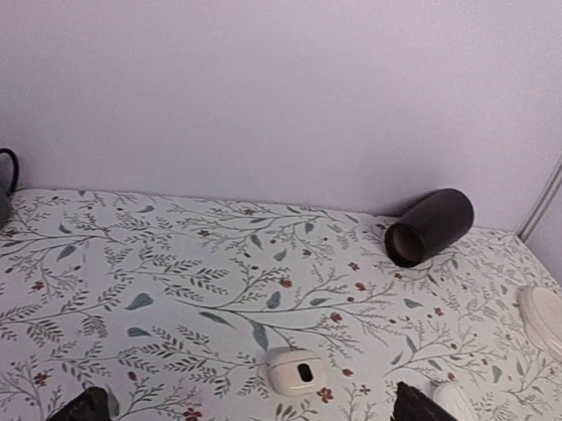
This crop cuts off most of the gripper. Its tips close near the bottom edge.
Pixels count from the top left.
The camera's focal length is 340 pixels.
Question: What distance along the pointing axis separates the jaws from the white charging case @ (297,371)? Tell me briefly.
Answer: Approx. 14.9cm.

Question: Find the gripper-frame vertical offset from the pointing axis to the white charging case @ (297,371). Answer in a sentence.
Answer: Shift 14.8cm down.

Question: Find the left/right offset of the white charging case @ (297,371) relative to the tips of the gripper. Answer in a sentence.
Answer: That's 4.2cm to the right.

